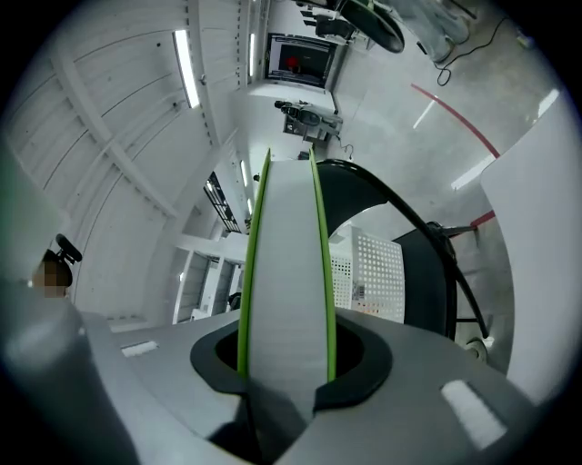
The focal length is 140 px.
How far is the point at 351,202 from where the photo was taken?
1.043ft

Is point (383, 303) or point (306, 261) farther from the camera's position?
point (383, 303)

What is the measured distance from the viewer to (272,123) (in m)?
3.136

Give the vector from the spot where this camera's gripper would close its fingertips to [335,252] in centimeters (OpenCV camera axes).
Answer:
(19.7, 1.6, 47.1)

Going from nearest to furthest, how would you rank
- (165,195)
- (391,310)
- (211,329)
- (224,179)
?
(211,329), (391,310), (165,195), (224,179)

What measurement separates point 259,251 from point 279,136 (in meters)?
4.478

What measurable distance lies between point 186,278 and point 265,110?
4.140m

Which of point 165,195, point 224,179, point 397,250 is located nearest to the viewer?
point 397,250

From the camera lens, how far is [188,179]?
7.696ft

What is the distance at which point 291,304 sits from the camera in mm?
64

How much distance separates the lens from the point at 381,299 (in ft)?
1.161

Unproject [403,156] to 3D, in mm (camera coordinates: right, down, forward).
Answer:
(907, -652, 834)

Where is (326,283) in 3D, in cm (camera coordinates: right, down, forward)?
(1.8, 2.4, 6.8)

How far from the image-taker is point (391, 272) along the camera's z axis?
0.394 m

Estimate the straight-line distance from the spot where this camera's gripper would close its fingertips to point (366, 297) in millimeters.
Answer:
346

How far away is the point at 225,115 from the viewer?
101.08 inches

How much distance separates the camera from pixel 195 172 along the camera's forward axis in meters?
2.442

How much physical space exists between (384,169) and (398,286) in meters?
1.187

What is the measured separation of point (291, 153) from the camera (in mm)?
3906

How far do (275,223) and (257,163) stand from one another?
521.1 centimetres

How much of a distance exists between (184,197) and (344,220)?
2.969 m

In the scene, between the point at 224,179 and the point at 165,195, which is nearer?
the point at 165,195

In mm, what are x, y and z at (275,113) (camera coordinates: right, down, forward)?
(-394, -3238, 2853)

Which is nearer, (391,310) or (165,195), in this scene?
(391,310)

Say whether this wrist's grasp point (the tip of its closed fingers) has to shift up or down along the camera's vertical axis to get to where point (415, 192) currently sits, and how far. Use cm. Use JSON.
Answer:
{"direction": "up", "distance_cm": 35.2}

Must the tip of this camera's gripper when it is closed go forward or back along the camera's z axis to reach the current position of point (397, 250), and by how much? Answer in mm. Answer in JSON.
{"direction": "forward", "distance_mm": 329}
